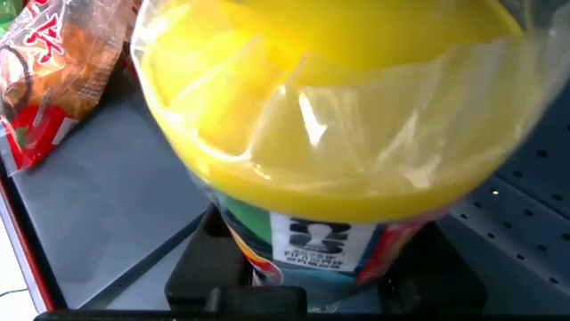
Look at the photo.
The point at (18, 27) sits 285 millimetres from the camera.
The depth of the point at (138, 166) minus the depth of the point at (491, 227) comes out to 50 millimetres.
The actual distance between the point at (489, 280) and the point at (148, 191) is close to 291 millimetres.
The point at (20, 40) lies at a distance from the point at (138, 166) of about 156 millimetres.
